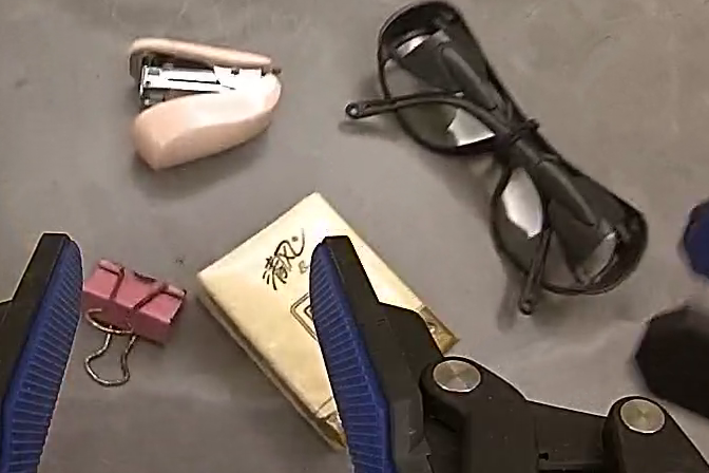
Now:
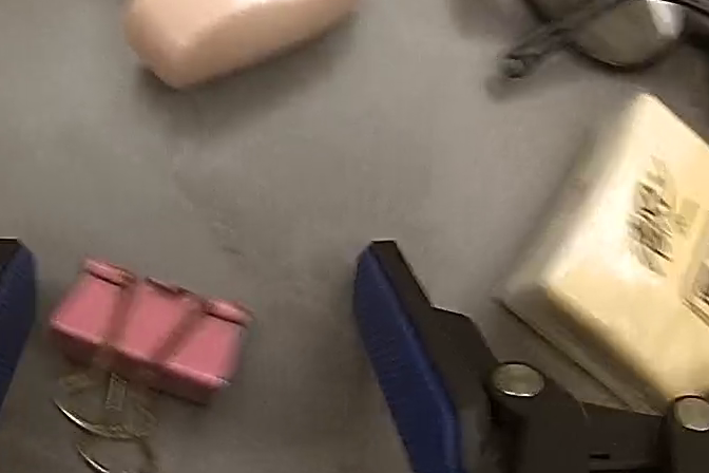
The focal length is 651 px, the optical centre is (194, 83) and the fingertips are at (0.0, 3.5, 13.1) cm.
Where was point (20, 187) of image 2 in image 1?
[59, 219]
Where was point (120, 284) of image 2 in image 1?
[117, 273]
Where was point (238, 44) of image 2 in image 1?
[194, 147]
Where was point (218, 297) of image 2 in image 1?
[171, 284]
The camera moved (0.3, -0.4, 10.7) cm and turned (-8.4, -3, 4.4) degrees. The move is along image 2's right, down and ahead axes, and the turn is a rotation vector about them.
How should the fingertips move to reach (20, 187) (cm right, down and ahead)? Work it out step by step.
In image 1: (59, 219)
Lens distortion: small
Corrected for the turn = (59, 219) rotated by (8.4, 3, -4.4) degrees = (103, 129)
Disparity in x = 103 - 20 = 83 px
Pixels from centre = 103 - 194 = -91 px
Depth = (focal length * move right - pixels from centre * move ahead) / disparity = (651 * 0.3 - (-91) * 10.7) / 83 = (195.3 - (-973.7)) / 83 = 1169 / 83 = 14.1 cm
Right of the camera = (x - centre x) * depth / focal length = (20 - 194) * 14.1 / 651 = -3.8 cm
Down from the camera = (y - centre y) * depth / focal length = (187 - 83) * 14.1 / 651 = 2.3 cm
From the fingertips = (right, down, depth) - fingertips = (-3.8, 2.3, 14.1) - (0.0, 3.5, 13.1) = (-3.8, -1.2, 1.0) cm
Would the fingertips close on that exact spot? maybe
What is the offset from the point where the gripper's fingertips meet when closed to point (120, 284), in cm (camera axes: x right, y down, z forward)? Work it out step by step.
In image 1: (117, 273)
Lens distortion: small
Corrected for the turn = (117, 273) rotated by (8.4, 3, -4.4) degrees = (164, 176)
Disparity in y = 176 - 284 = -108 px
Pixels from centre = 176 - 83 = 93 px
Depth = (focal length * move down - pixels from centre * move ahead) / disparity = (651 * (-0.4) - 93 * 10.7) / (-108) = (-260.4 - 995.1) / (-108) = -1255.5 / (-108) = 11.6 cm
Right of the camera: about -1.4 cm
Down from the camera: about 3.8 cm
From the fingertips = (right, down, depth) - fingertips = (-1.4, 3.8, 11.6) - (0.0, 3.5, 13.1) = (-1.4, 0.3, -1.5) cm
Would the fingertips close on that exact spot? yes
